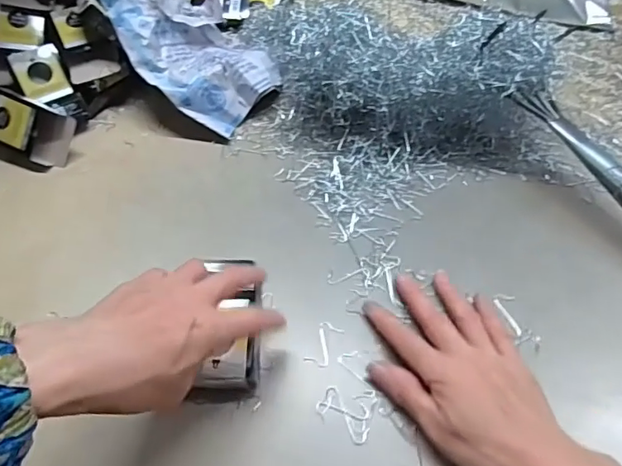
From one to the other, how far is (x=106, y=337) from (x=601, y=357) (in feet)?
1.167

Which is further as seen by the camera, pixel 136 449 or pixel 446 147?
pixel 446 147

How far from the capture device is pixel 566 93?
1.947 ft

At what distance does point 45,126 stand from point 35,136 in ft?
0.047

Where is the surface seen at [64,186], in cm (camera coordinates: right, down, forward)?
(-25.3, -4.9, 49.7)

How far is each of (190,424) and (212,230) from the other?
0.556 ft

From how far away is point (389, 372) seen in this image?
38.6 cm

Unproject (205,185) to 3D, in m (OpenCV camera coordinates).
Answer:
(-0.109, -0.051, 0.509)

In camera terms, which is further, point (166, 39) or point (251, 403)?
point (166, 39)

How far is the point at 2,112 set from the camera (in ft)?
1.642

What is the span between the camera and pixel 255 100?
542 mm

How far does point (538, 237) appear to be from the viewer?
47.8 centimetres

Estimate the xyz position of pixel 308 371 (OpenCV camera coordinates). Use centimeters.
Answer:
(-0.5, 10.0, 40.2)

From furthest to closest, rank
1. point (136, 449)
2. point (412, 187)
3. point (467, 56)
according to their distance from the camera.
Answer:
point (412, 187)
point (467, 56)
point (136, 449)

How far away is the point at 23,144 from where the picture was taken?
49.5cm

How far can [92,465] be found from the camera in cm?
36.0

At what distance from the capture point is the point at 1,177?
0.502 m

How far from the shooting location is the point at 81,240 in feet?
1.473

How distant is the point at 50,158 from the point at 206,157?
0.163 meters

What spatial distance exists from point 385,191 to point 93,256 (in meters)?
0.277

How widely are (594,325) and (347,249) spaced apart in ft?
0.646

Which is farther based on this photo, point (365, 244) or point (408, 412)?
point (365, 244)

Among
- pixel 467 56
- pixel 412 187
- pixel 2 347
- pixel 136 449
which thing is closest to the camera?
pixel 2 347
